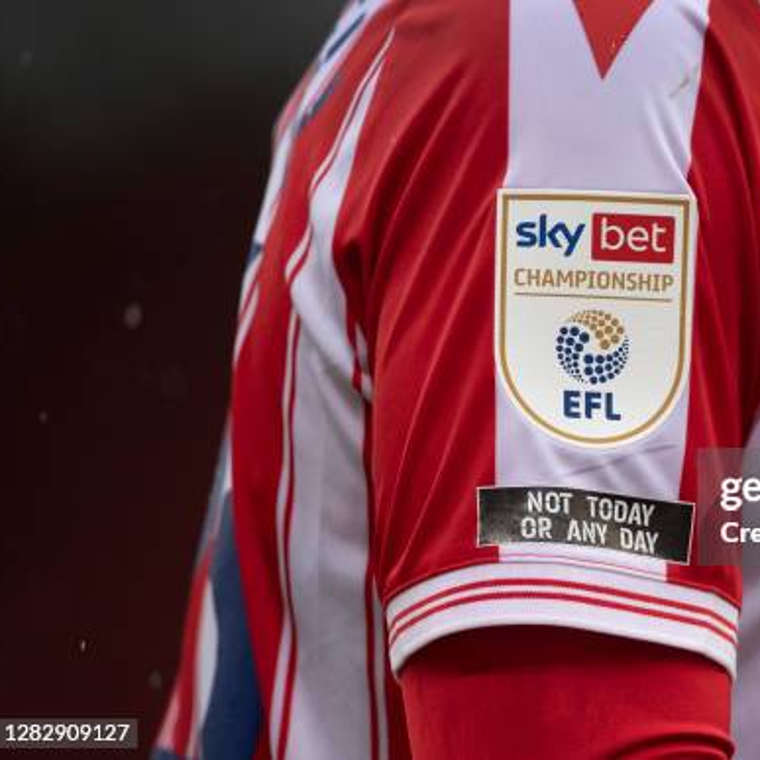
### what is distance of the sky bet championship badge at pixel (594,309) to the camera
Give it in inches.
35.6

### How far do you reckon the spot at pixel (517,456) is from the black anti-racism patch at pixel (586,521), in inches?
1.2

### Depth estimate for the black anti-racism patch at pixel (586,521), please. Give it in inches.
34.8

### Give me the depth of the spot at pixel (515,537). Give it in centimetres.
88.0

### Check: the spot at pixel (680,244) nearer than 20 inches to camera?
nope

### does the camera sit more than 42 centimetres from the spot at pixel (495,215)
yep

